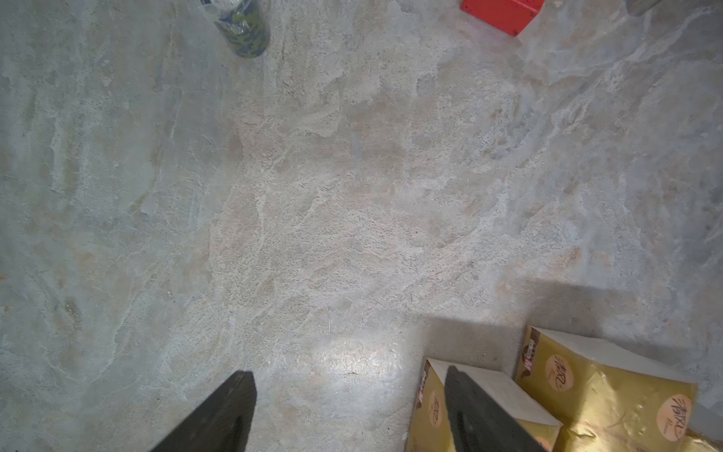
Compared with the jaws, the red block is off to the right.
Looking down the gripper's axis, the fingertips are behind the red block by twenty-one centimetres.
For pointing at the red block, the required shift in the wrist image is up.
